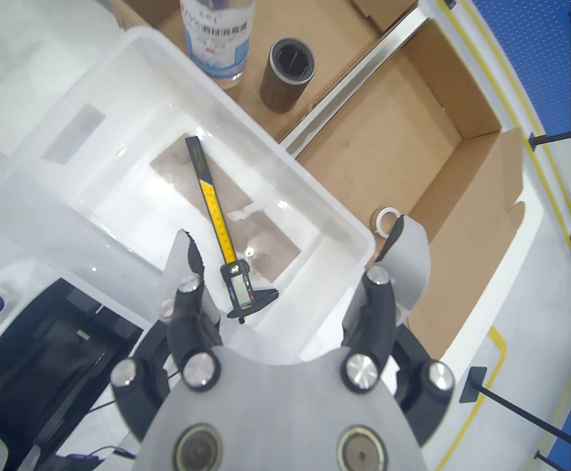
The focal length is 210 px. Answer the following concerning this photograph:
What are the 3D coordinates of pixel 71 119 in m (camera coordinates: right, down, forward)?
(-0.170, -0.086, 0.156)

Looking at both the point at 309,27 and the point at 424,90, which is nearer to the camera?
the point at 309,27

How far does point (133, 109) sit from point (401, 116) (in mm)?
375

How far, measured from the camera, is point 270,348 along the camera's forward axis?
25.2 cm

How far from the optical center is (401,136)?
1.116 ft

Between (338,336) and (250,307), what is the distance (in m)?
0.16

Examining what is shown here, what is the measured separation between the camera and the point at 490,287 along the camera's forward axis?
1.422ft

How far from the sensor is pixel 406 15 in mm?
268

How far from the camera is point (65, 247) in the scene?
0.18 meters

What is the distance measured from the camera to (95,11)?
0.712 ft

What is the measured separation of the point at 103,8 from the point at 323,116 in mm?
293

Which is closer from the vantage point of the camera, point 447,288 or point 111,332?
point 447,288

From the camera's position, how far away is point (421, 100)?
0.35 m

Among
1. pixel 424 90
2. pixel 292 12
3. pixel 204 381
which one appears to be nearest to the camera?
pixel 204 381

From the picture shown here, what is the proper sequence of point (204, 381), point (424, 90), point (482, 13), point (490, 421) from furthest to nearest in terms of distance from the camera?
point (490, 421)
point (482, 13)
point (424, 90)
point (204, 381)

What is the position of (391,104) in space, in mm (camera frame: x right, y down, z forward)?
(171, -195, 332)

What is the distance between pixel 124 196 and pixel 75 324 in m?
0.65

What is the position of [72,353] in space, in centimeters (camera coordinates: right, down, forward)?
(-62.9, 37.7, 57.8)

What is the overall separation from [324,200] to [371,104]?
221 mm

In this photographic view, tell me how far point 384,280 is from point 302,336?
0.16 metres

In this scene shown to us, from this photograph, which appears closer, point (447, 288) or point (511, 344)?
point (447, 288)

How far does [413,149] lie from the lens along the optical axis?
0.35 m

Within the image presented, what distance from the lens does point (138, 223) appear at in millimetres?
248
